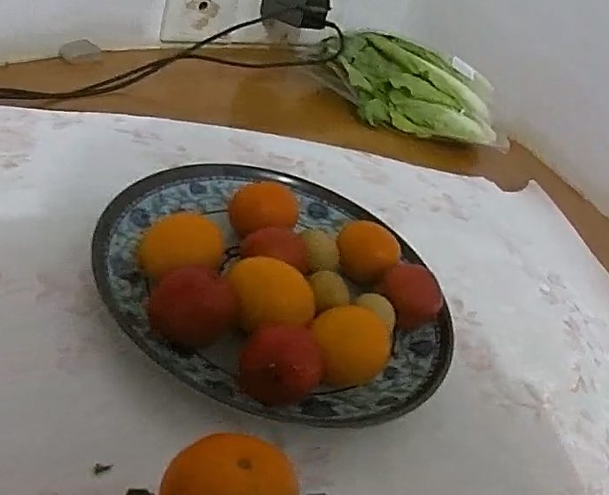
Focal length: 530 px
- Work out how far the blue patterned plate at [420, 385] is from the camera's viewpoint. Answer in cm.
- 22.1 cm
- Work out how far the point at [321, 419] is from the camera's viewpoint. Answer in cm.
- 18.9 cm
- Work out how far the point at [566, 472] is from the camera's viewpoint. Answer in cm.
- 23.7 cm
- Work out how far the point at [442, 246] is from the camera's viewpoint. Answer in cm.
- 36.0 cm
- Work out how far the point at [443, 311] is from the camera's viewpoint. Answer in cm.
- 26.6 cm
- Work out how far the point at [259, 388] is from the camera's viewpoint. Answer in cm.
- 18.4 cm
